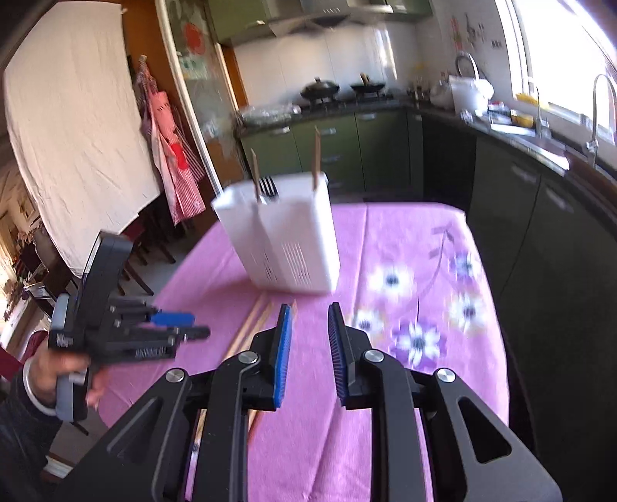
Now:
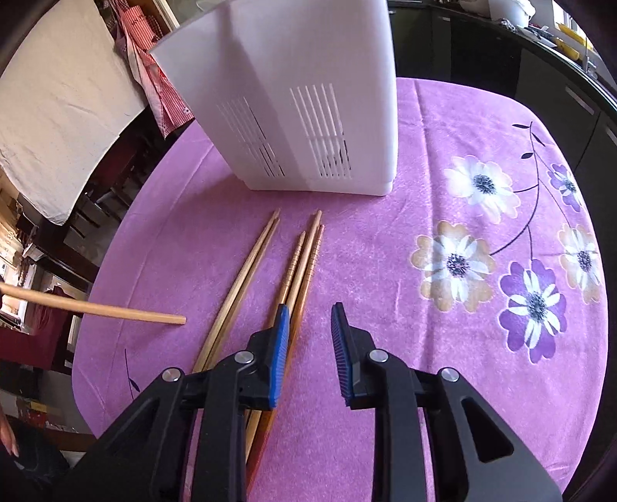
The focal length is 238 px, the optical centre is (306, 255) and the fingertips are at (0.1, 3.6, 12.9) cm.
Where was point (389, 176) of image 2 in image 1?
[330, 283]
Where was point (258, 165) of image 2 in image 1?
[264, 275]
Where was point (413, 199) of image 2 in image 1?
[345, 294]
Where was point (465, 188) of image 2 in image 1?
[378, 285]
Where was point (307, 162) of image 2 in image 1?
[289, 277]
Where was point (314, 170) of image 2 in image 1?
[292, 281]
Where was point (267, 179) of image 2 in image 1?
[268, 283]
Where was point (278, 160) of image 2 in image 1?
[275, 275]
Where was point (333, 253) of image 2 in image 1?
[301, 322]
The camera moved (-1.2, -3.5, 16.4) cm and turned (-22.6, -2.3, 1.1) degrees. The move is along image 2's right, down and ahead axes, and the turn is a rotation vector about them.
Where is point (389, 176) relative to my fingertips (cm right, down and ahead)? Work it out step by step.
Match in image 1: (330, 283)
Lens distortion: too large to triangulate
Estimated depth ≈ 15.1 cm
Right of the camera ≈ 5.7 cm
Down from the camera ≈ -5.4 cm
Offset = (right, down, depth) - fingertips = (5.7, -5.4, 15.1) - (0.1, 3.6, 12.9) = (5.6, -9.0, 2.2) cm
Between the fingers? no
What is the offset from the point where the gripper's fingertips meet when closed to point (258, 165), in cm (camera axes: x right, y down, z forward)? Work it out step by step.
Match in image 1: (264, 275)
Lens distortion: too large to triangulate
Estimated depth ≈ 17.6 cm
Right of the camera ≈ -3.8 cm
Down from the camera ≈ -7.1 cm
Offset = (right, down, depth) - fingertips = (-3.8, -7.1, 17.6) - (0.1, 3.6, 12.9) = (-3.9, -10.7, 4.7) cm
Between the fingers? no
